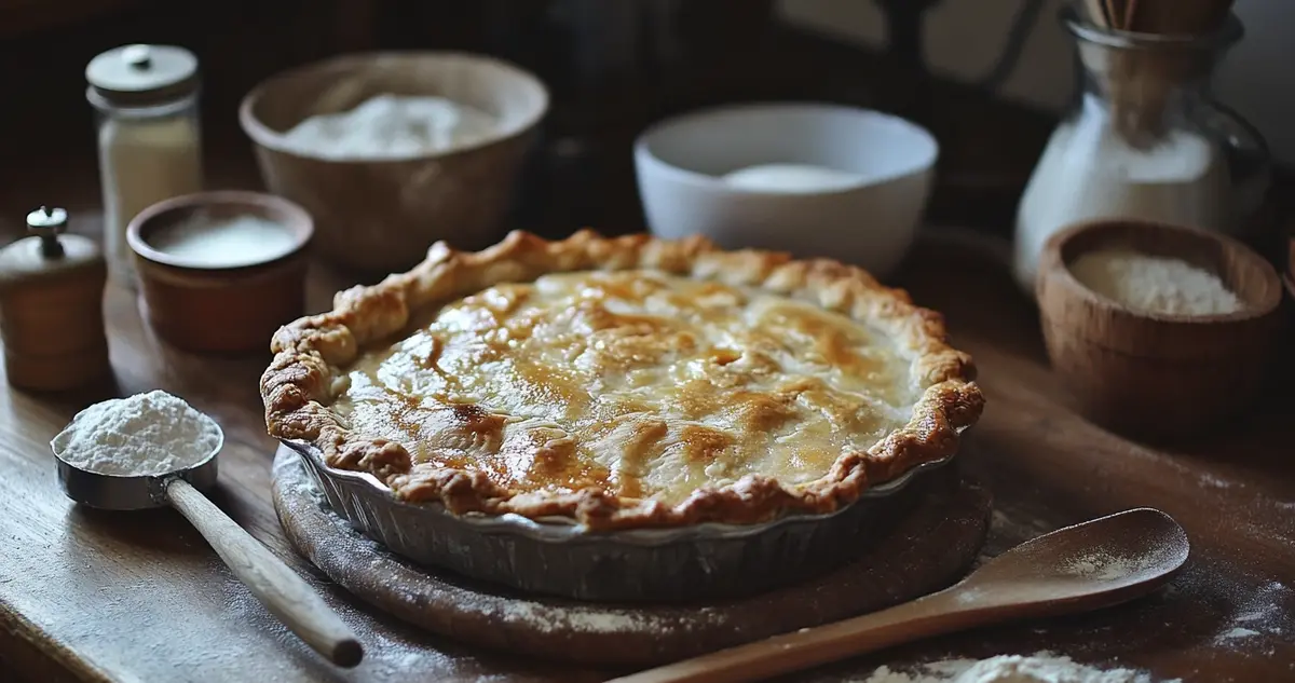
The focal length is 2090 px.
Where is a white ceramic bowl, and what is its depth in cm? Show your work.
Pixel: (788, 215)
Edge pixels: (637, 171), (930, 189)
Size in the image = √((930 - 637)² + (189 - 171)²) = 294 px
Actual size ≈ 12.7 cm
Distance from the camera = focal length · actual size / size in the image = 2090 · 12.7 / 294 = 90.3 cm
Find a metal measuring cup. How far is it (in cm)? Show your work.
Pixel: (225, 545)
Edge pixels: (51, 444), (362, 645)
Size in the image = √((362 - 51)² + (645 - 444)²) = 370 px
Actual size ≈ 12.4 cm
Distance from the camera = focal length · actual size / size in the image = 2090 · 12.4 / 370 = 70.0 cm
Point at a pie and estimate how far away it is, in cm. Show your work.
Pixel: (623, 381)
Edge pixels: (266, 376), (976, 385)
Size in the image = √((976 - 266)² + (385 - 376)²) = 710 px
Actual size ≈ 25.9 cm
Distance from the camera = focal length · actual size / size in the image = 2090 · 25.9 / 710 = 76.2 cm
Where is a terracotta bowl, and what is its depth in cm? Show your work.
Pixel: (396, 189)
Edge pixels: (257, 158), (526, 150)
Size in the image = √((526 - 257)² + (158 - 150)²) = 269 px
Actual size ≈ 11.9 cm
Distance from the camera = focal length · actual size / size in the image = 2090 · 11.9 / 269 = 92.5 cm
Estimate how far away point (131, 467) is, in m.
0.751
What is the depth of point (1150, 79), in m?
0.836
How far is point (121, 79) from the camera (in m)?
0.891
